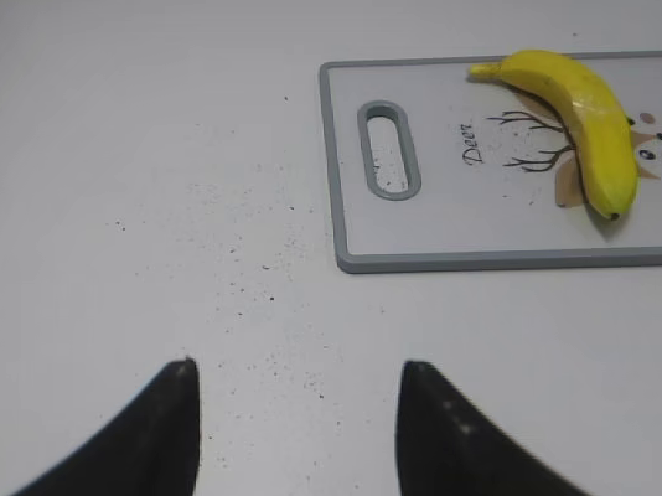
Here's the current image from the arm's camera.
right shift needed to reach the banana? Yep
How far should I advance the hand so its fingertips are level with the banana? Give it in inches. 13.5 in
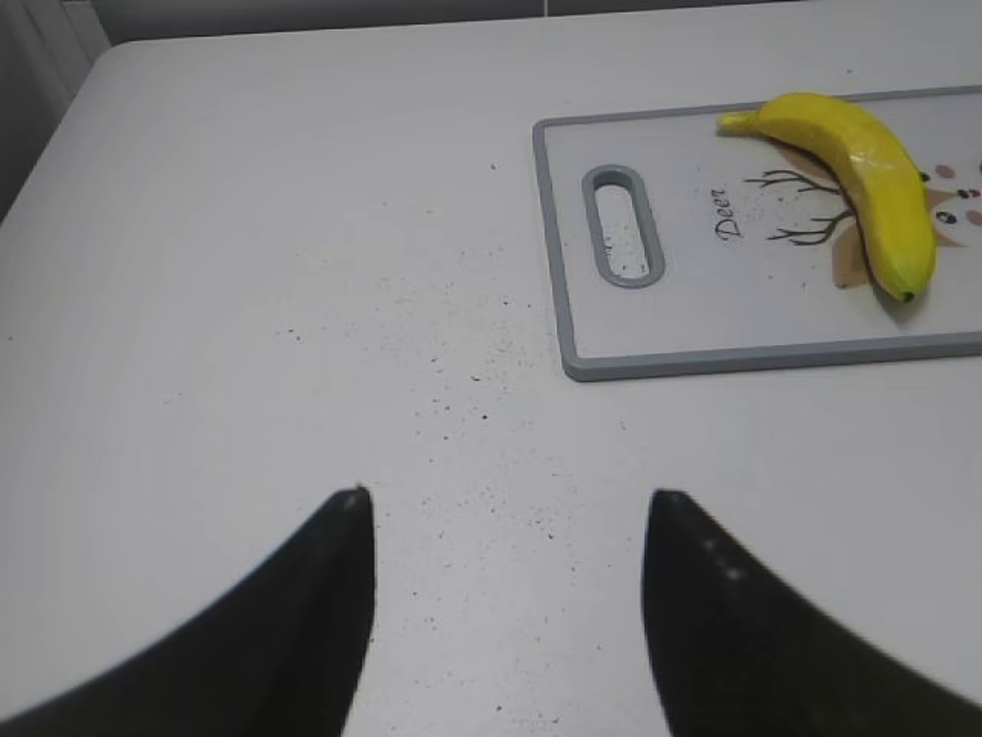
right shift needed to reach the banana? Yep
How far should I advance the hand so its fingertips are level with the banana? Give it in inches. 14.2 in
